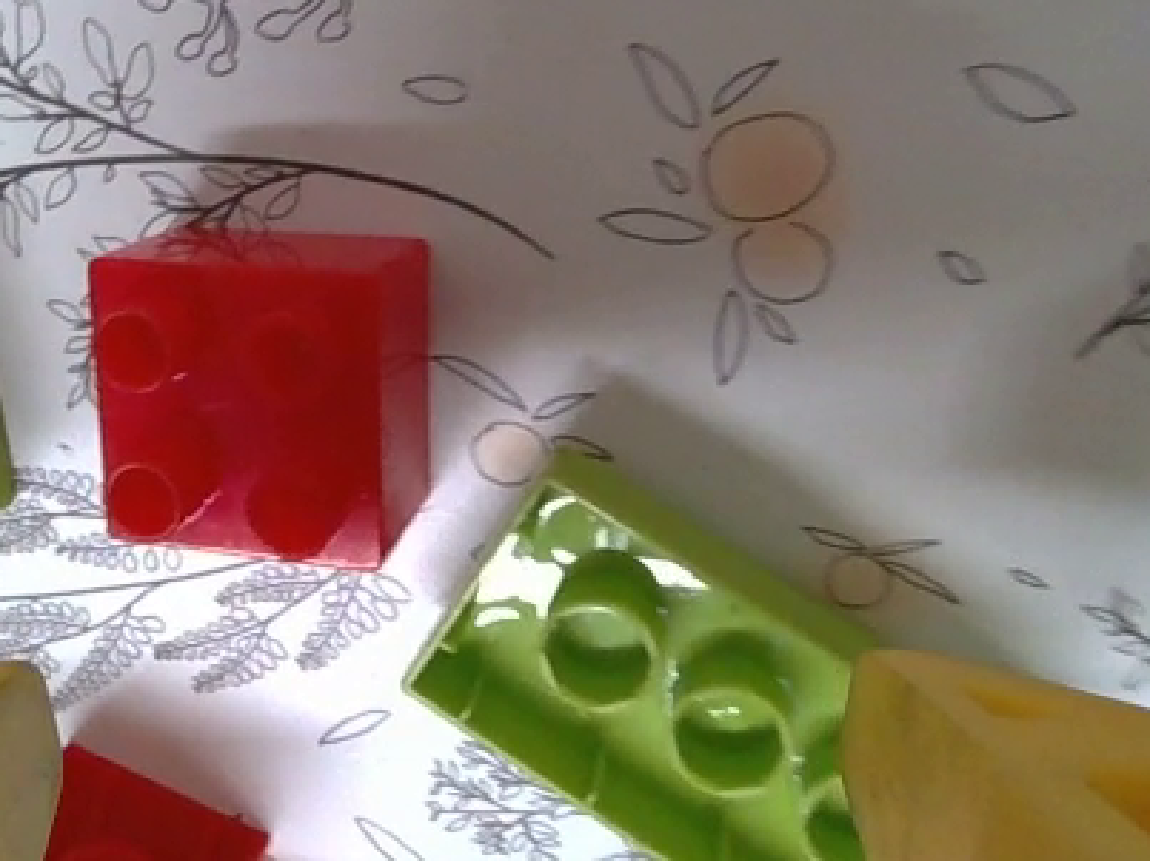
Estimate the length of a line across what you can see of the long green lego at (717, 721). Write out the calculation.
True size ≈ 3.4 cm
Edge pixels: (636, 842), (804, 594)
Apparent size = √((804 − 636)² + (842 − 594)²) = 300 px
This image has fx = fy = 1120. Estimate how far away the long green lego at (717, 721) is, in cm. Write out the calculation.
Distance = focal length × true size / apparent size = 1120 × 3.4 / 300 = 12.7 cm
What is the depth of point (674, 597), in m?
0.124
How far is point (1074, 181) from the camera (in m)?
0.107
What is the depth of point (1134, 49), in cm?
10.3
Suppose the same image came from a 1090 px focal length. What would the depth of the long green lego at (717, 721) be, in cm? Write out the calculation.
Distance = focal length × true size / apparent size = 1090 × 3.4 / 300 = 12.4 cm
